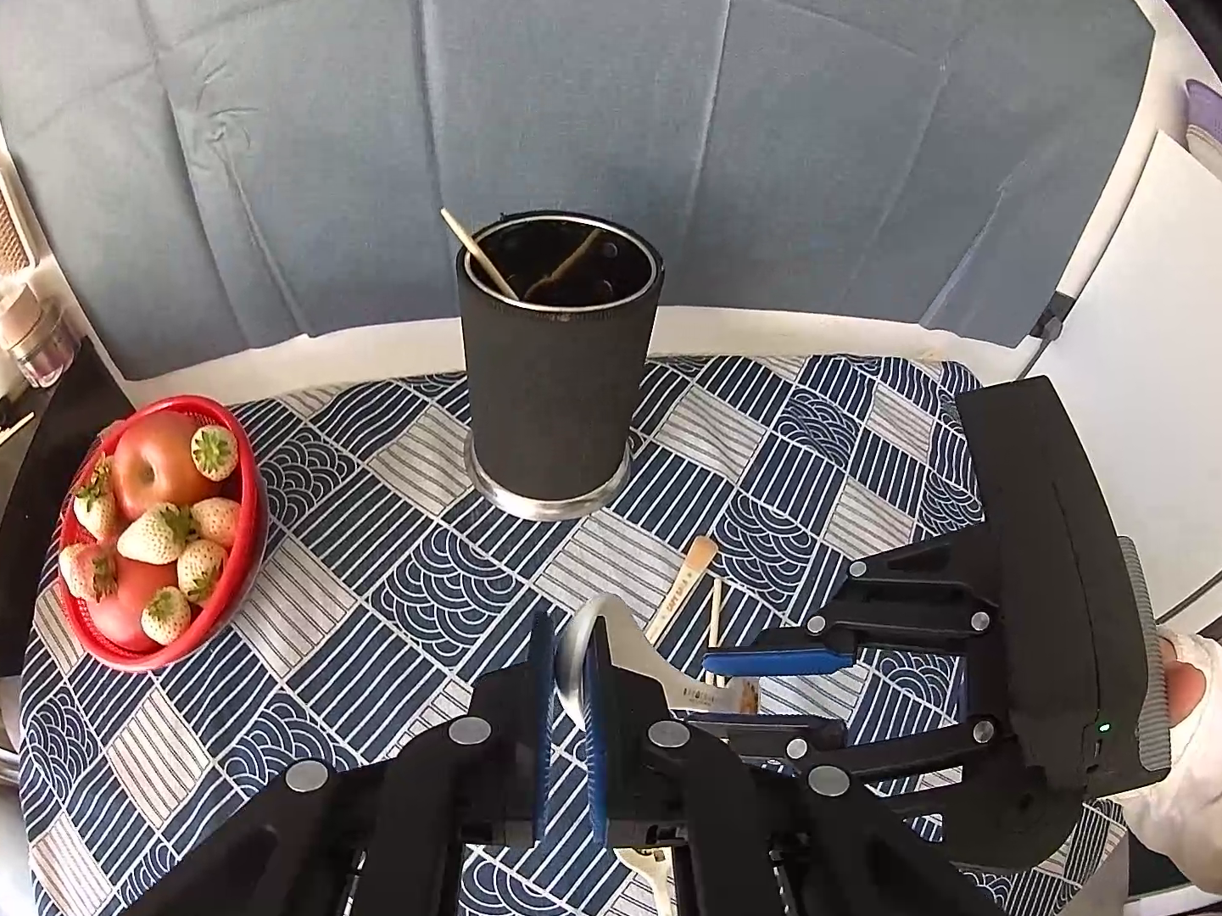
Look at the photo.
- the black cup located at column 554, row 360 width: 9.5 centimeters.
- distance the red fruit basket located at column 242, row 487 to the black cup located at column 554, row 360: 18.3 centimeters.
- the red fruit basket located at column 242, row 487 camera depth: 25.1 centimeters.
